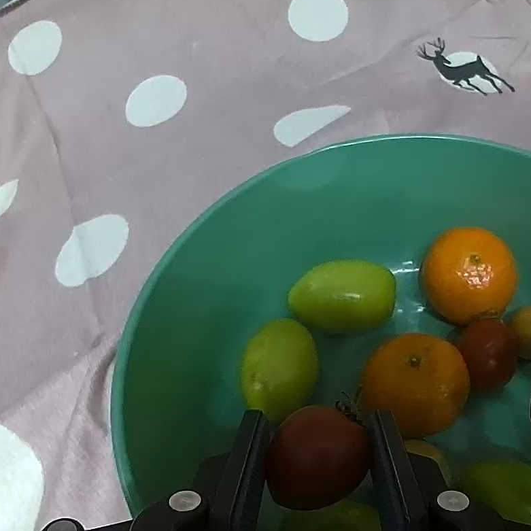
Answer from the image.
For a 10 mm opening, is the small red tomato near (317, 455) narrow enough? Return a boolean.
False
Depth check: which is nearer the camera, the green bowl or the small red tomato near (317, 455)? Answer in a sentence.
Of the small red tomato near (317, 455) and the green bowl, the one nearer the lens is the small red tomato.
